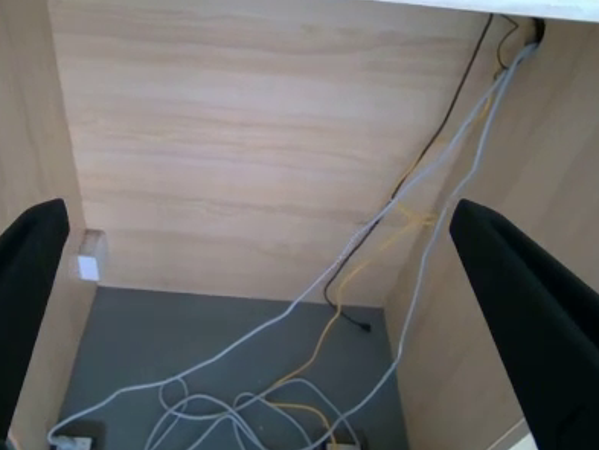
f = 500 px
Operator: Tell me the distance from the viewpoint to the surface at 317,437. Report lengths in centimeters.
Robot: 100.9 cm.
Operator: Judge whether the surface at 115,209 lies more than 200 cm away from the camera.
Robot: No.
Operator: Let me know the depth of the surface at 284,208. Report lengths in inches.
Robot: 39.4 in.
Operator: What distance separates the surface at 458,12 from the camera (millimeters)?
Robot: 773 mm.
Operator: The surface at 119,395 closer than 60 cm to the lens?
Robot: No.
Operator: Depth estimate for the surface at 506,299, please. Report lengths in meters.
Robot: 0.115 m.
